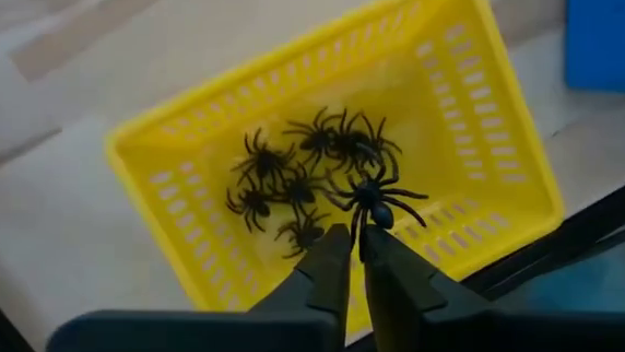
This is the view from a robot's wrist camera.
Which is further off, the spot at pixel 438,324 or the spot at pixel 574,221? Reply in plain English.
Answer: Of the spot at pixel 438,324 and the spot at pixel 574,221, the camera is farther from the spot at pixel 574,221.
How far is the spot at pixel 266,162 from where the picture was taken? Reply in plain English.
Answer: The picture puts the spot at pixel 266,162 at a depth of 18.7 centimetres.
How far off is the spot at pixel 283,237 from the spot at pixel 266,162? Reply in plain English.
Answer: Taking depth into account, the spot at pixel 266,162 and the spot at pixel 283,237 are 4.3 centimetres apart.
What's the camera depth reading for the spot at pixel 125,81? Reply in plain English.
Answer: The z-distance from the camera to the spot at pixel 125,81 is 18.6 centimetres.
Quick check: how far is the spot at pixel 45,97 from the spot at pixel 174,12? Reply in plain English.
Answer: distance from the spot at pixel 45,97 to the spot at pixel 174,12 is roughly 7.9 centimetres
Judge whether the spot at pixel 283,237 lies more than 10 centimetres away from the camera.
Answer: Yes
